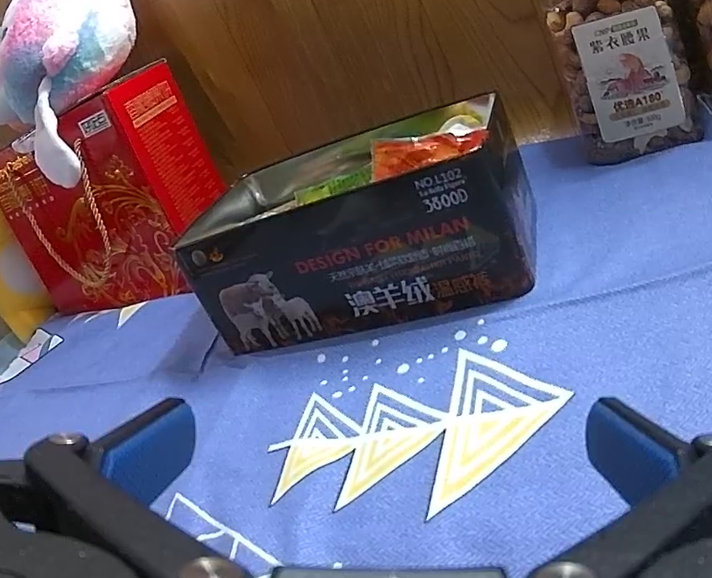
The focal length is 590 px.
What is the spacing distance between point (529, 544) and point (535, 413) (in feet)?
0.201

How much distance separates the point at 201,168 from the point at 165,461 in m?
0.434

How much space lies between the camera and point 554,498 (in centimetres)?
19.3

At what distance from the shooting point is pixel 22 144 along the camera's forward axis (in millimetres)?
467

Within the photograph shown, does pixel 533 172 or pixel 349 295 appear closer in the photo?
pixel 349 295

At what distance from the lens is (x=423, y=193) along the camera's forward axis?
28.1 centimetres

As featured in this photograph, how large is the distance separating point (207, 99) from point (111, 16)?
0.444 feet

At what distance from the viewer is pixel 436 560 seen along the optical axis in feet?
0.634

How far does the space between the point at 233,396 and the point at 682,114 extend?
0.339 m

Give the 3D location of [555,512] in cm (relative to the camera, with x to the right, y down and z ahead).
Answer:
(6.7, 7.7, 18.8)

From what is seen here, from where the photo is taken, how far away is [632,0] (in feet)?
1.074

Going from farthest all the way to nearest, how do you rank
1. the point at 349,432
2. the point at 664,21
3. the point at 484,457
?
the point at 664,21 > the point at 349,432 > the point at 484,457

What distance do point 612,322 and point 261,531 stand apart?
17.7 cm

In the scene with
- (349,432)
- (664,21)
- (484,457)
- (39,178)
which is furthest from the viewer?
(39,178)

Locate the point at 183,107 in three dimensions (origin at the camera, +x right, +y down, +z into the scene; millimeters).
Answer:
(-157, -162, 508)

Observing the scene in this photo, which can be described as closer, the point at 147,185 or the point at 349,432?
the point at 349,432

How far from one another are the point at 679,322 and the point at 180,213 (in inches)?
15.33

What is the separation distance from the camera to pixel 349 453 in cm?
26.2

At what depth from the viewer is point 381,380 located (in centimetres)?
29.2

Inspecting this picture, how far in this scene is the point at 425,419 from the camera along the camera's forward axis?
25.6 cm

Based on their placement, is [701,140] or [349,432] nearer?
[349,432]

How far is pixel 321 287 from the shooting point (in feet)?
1.076

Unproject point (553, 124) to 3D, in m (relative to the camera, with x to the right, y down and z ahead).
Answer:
(0.166, -0.139, 0.475)
